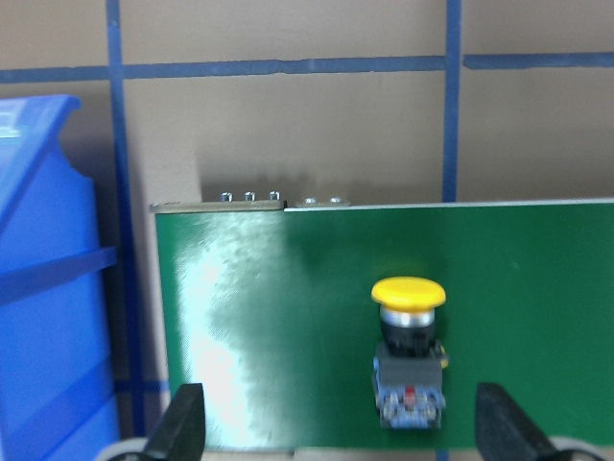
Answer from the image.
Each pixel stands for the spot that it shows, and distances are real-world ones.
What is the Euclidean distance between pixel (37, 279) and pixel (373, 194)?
217 mm
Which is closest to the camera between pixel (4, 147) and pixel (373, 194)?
Pixel (4, 147)
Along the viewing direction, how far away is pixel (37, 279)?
244 mm
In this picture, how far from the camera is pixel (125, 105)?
324 mm
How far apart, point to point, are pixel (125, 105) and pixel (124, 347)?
183 mm
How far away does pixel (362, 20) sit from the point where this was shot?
309 mm
